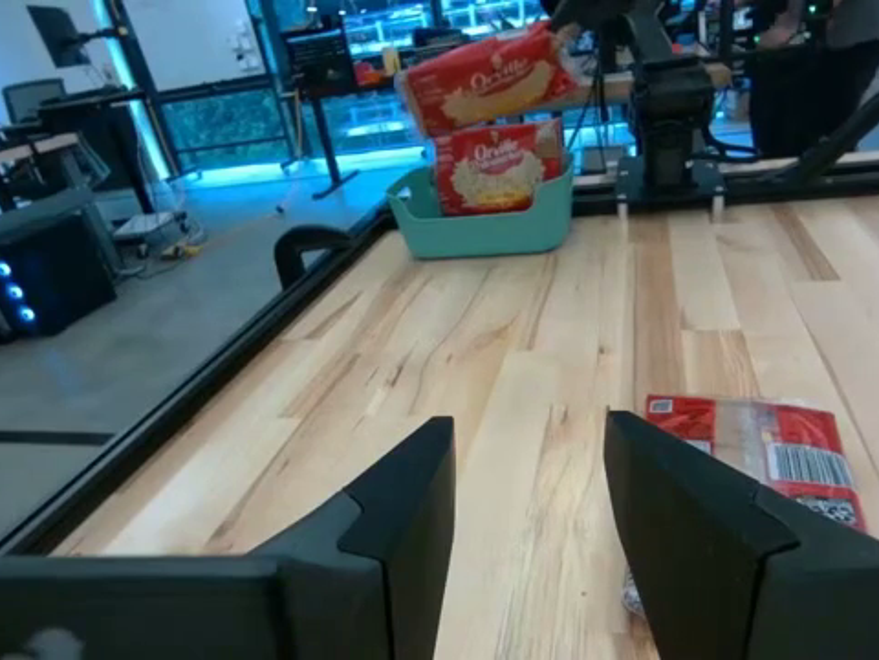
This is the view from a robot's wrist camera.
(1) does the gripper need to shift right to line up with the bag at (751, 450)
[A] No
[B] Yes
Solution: [B] Yes
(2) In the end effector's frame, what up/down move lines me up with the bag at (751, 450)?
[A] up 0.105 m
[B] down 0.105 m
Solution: [B] down 0.105 m
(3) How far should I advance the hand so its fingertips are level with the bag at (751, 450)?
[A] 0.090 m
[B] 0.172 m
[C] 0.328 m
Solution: [B] 0.172 m
